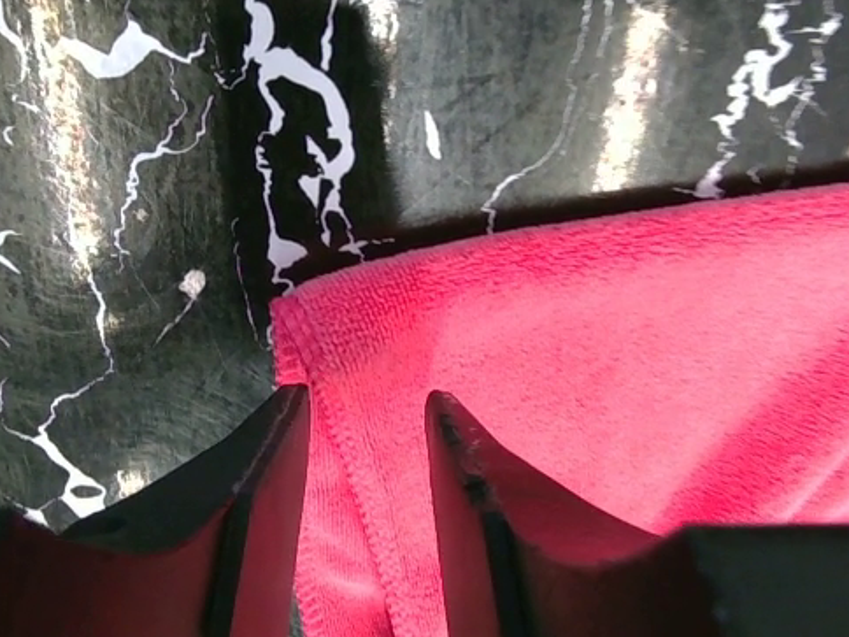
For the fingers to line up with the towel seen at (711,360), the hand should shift 8.7 cm right.
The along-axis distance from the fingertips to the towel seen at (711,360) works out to 2.3 cm.
